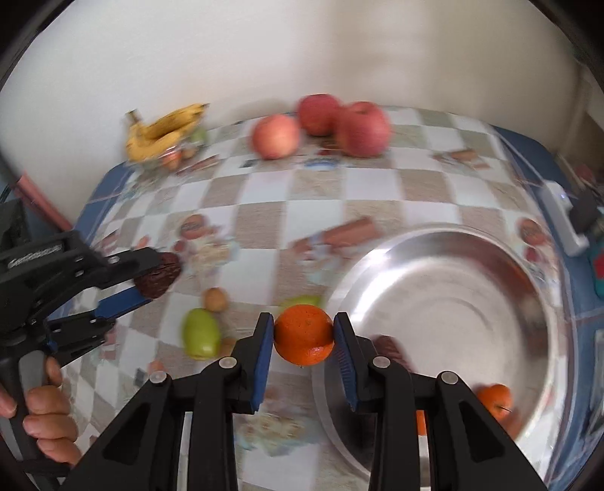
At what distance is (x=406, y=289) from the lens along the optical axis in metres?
0.195

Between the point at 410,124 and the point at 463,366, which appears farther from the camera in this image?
the point at 410,124

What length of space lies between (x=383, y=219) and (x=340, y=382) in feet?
0.537

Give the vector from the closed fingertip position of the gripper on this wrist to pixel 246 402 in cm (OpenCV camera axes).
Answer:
(-2.0, 1.4, -5.9)

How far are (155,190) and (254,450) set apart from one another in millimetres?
437

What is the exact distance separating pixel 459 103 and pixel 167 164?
58.0 centimetres

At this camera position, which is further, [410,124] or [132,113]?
[132,113]

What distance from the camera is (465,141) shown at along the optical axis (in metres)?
0.270

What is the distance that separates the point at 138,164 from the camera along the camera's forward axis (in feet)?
1.202

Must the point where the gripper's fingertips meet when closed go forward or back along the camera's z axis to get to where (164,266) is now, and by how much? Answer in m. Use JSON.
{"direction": "back", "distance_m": 0.029}

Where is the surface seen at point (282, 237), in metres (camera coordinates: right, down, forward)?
(-0.020, -0.024, 0.249)

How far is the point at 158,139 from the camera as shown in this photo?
0.372m

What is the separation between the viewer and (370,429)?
12.7cm

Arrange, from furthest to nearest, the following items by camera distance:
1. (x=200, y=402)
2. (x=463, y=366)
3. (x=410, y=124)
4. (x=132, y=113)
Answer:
(x=132, y=113), (x=410, y=124), (x=463, y=366), (x=200, y=402)

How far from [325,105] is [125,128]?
0.556 m

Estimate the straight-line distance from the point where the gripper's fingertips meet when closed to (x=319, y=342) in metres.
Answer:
0.017

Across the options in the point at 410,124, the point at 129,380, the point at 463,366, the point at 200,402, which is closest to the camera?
the point at 200,402

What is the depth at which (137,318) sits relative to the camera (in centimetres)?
24.4

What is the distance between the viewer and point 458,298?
0.591 ft

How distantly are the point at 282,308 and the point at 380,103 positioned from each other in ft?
1.306

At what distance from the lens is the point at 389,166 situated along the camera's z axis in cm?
26.8

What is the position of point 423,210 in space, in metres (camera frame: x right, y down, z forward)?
(0.132, -0.053, 0.222)

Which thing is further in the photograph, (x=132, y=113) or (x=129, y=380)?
(x=132, y=113)

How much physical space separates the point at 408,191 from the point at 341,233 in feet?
0.317

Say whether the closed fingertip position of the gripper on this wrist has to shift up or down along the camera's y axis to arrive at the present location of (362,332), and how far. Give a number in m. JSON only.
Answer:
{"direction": "down", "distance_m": 0.026}

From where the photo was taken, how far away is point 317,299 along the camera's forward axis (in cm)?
20.9

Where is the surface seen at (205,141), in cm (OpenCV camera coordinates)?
(-19.6, -24.1, 40.2)
